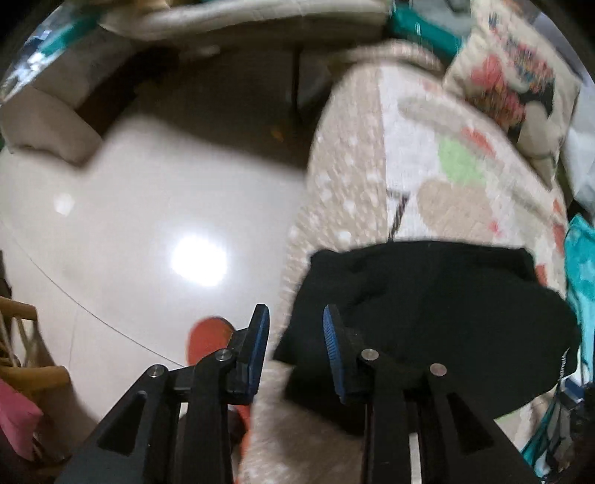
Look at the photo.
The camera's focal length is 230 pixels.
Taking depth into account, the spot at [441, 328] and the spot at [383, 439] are 5.2 inches apart.
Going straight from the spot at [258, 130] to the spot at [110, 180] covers 19.1 inches.
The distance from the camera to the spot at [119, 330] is 15.7 inches.
